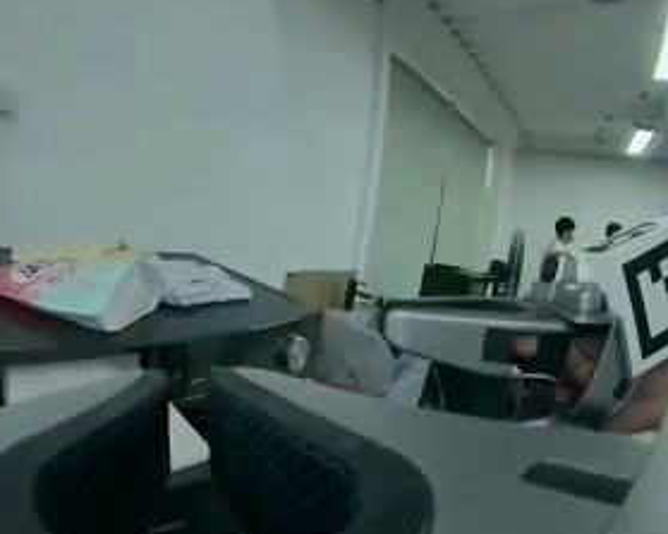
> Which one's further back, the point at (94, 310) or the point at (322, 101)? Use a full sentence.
Measured from the camera, the farther of the point at (94, 310) and the point at (322, 101) is the point at (322, 101).
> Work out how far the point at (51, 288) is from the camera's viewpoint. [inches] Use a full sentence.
The depth of the point at (51, 288) is 14.8 inches.
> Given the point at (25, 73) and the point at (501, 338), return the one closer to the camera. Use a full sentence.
Of the point at (25, 73) and the point at (501, 338), the lower depth value goes to the point at (501, 338).
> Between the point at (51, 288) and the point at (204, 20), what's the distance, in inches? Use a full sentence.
The real-world distance between the point at (51, 288) and the point at (204, 20) is approximately 46.8 inches.
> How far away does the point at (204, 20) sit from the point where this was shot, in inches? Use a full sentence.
Measured from the camera, the point at (204, 20) is 42.8 inches away.
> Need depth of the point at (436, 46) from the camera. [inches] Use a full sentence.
From the lens, the point at (436, 46) is about 112.2 inches away.
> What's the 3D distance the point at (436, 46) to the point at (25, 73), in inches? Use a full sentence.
As the crow flies, the point at (436, 46) to the point at (25, 73) is 121.4 inches.
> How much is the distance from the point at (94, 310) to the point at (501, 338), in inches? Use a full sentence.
distance from the point at (94, 310) to the point at (501, 338) is roughly 15.8 inches
